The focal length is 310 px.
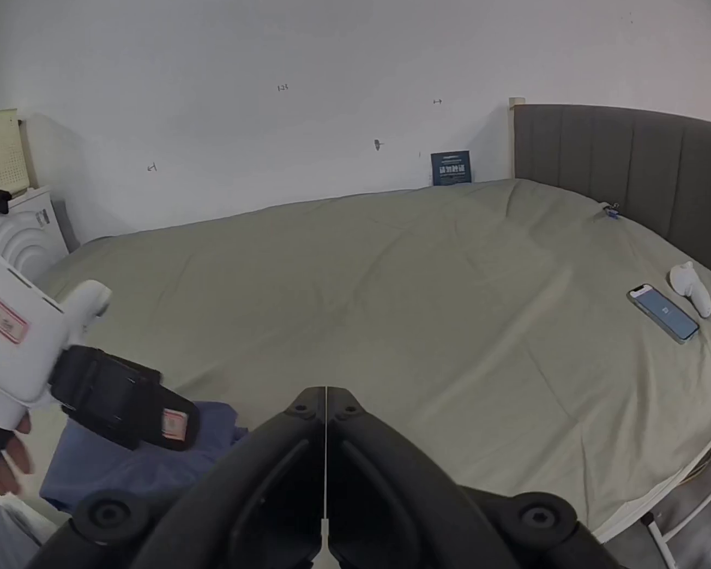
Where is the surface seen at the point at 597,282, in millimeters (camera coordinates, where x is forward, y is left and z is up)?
(446, -432, -7)

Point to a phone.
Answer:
(663, 312)

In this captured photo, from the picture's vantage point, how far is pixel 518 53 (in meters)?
0.979

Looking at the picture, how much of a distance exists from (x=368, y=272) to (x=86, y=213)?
4.938 ft

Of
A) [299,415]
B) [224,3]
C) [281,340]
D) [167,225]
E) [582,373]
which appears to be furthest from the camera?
[167,225]

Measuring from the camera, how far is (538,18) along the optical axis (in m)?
0.887

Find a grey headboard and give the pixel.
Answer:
[656, 180]

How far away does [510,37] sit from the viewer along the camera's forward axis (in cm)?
94.4

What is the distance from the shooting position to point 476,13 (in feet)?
2.925

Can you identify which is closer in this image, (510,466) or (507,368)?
(510,466)

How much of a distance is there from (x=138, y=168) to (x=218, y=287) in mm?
974

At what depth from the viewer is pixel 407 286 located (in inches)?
20.86

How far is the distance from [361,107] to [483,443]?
1165 millimetres

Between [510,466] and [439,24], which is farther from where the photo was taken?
[439,24]

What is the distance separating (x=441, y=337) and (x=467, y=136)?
1073 mm

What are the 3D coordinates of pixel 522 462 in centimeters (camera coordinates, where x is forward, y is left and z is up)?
(24.1, -16.2, -17.3)

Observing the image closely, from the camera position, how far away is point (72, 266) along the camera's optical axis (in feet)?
2.692

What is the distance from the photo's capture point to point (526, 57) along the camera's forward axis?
98.8 cm

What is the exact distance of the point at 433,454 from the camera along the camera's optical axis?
0.269 m
